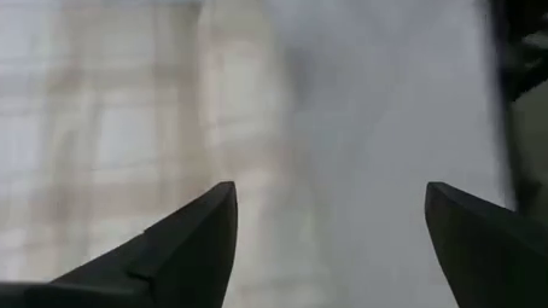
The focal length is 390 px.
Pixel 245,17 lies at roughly 0.235 m from the camera.
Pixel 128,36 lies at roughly 0.265 m from the camera.
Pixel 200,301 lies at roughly 0.080 m from the camera.
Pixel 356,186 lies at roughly 0.235 m from the camera.
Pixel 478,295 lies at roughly 0.082 m from the camera.
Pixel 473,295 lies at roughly 0.084 m from the camera.
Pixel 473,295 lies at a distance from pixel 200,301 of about 0.058 m.
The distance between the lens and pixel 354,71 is 0.279 m.
